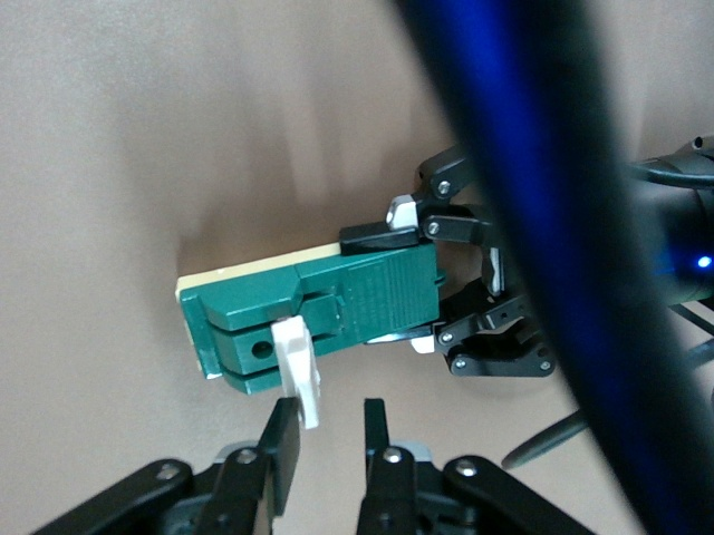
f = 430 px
- point-to-point distance point (405, 457)–the white block at pixel (298, 373): 0.061 m
- farther from lens, point (109, 349) or point (67, 147): Point (109, 349)
- dist point (67, 147) to point (55, 285): 0.060 m
- the white block at pixel (298, 373)/point (134, 397) closer to camera: The white block at pixel (298, 373)
- real distance point (626, 266) to point (109, 349): 0.235 m
- point (405, 457) z distance from camera: 0.116 m
